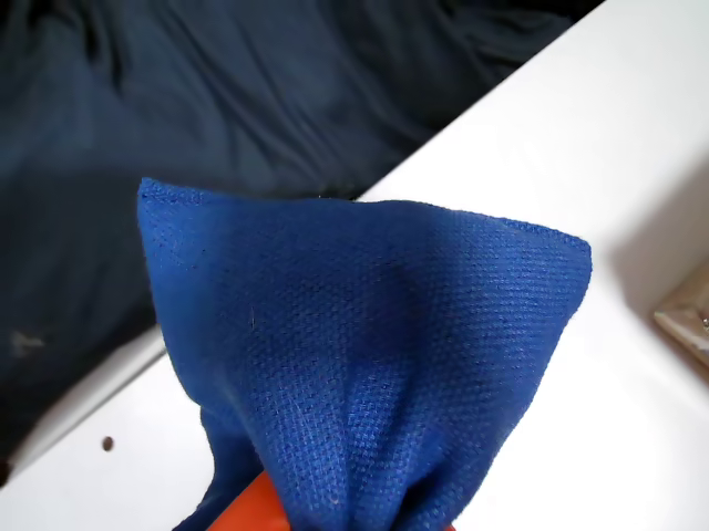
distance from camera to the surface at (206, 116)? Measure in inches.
Somewhere near 9.7 in.

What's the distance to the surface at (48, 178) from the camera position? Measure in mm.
Roughly 229 mm.

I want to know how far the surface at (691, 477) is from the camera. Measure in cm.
Roughly 13.9 cm.

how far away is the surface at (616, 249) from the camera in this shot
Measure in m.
Looks like 0.158 m.

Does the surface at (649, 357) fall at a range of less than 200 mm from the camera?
Yes.

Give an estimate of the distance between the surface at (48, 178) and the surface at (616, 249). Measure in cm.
roughly 30.2 cm

